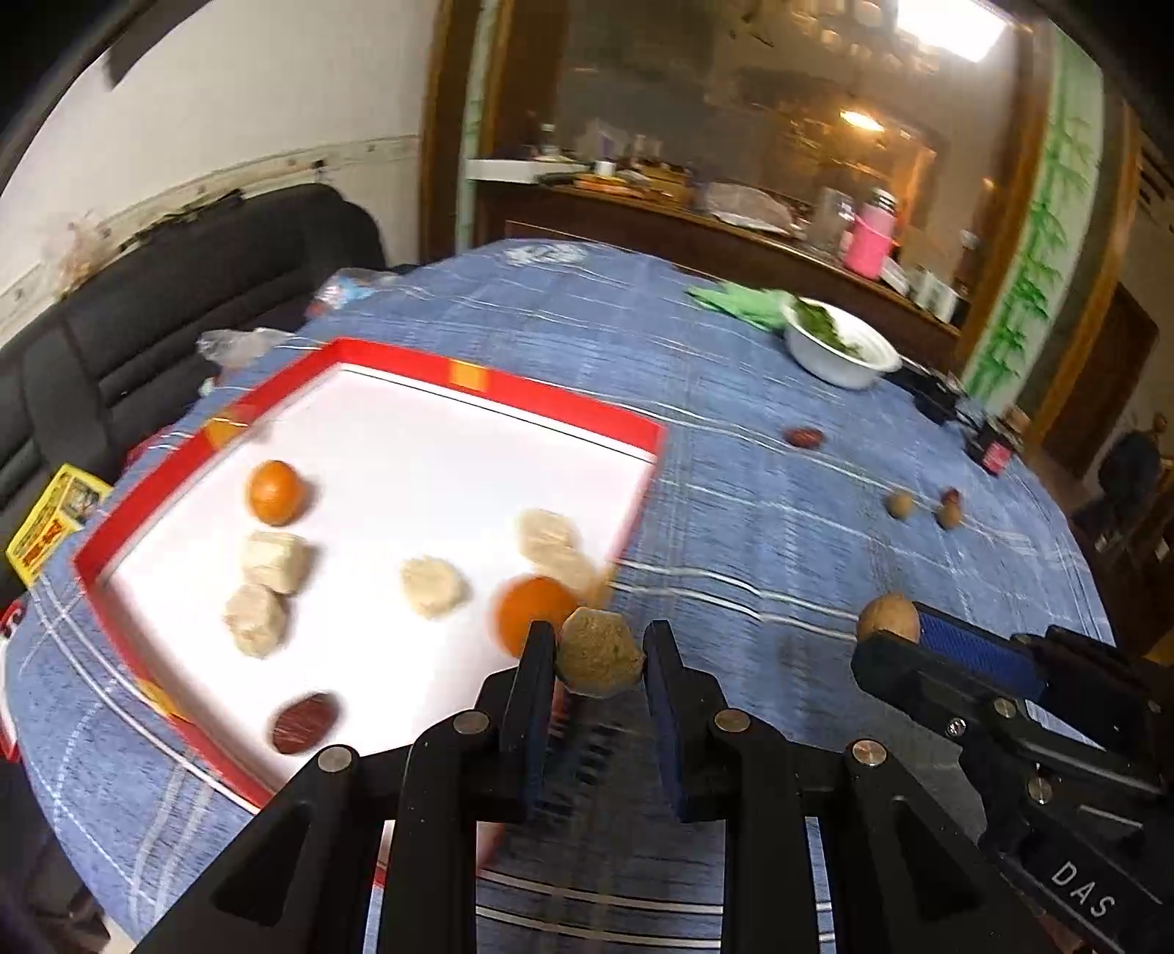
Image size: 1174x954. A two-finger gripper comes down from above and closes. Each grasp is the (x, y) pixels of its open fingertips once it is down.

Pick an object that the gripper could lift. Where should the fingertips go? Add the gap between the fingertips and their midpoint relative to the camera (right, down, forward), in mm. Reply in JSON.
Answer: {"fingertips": [[382, 605], [484, 585]], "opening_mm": 46, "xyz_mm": [-67, 32, 184]}

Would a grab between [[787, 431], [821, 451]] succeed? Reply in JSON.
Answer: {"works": false, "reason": "slips"}

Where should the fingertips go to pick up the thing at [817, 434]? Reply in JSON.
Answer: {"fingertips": [[787, 420], [824, 464]]}

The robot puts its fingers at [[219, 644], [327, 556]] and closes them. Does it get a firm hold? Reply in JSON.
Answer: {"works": true}

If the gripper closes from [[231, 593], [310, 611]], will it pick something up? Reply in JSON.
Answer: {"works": true}

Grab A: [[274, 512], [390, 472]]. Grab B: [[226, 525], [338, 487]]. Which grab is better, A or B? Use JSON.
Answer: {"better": "B", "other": "finger_hits_object"}

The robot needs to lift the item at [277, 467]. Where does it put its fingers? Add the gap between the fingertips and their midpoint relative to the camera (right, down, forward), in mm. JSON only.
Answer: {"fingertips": [[236, 503], [329, 512]], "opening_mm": 64, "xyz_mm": [-161, -7, 195]}

